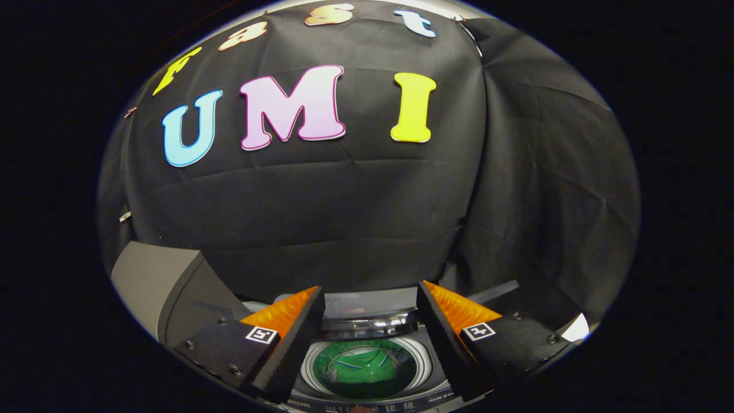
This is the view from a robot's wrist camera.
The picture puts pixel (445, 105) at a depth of 22.6 in.
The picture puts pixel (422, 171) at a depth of 26.7 in.
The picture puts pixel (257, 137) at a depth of 19.8 in.
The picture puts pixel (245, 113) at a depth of 17.6 in.
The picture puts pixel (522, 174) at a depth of 20.4 in.
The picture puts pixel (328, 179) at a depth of 24.6 in.
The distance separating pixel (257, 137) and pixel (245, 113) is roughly 4.8 in.
